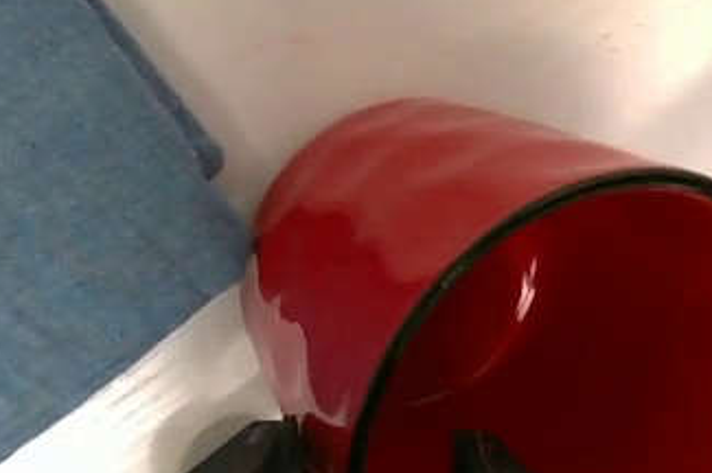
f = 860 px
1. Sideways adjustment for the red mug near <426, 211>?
Right 0.9 cm.
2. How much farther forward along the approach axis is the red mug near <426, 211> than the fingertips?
2.0 cm.
